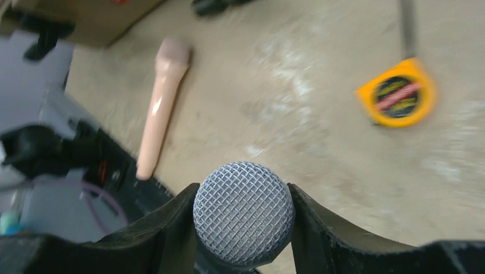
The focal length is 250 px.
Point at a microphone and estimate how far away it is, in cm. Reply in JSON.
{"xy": [243, 202], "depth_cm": 9.7}
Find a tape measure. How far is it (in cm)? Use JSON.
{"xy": [398, 96], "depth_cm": 23.0}
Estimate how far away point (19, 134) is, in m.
0.403
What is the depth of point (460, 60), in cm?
22.0
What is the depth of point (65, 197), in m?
0.636
